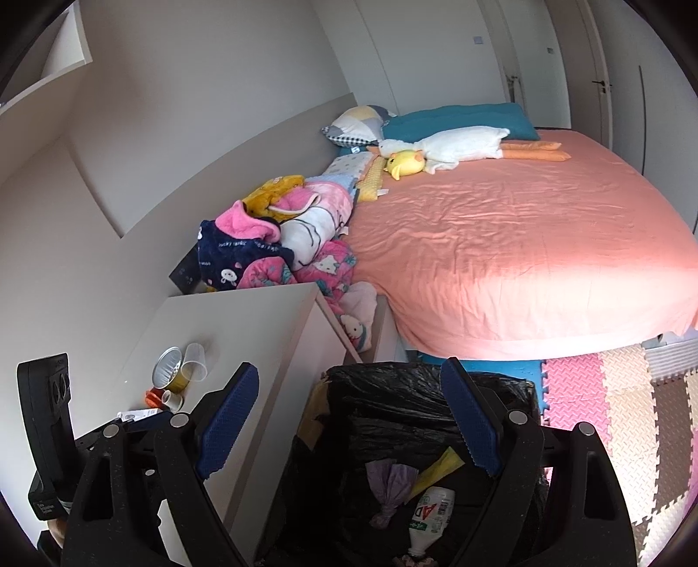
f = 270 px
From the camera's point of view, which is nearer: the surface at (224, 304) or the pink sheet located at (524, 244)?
The surface at (224, 304).

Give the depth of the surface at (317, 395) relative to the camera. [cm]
39.0 cm.

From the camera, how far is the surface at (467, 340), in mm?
833 mm.

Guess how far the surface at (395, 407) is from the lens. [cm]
42.5 cm.

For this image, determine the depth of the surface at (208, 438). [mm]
66 mm.

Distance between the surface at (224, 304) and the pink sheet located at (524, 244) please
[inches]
33.1 in.

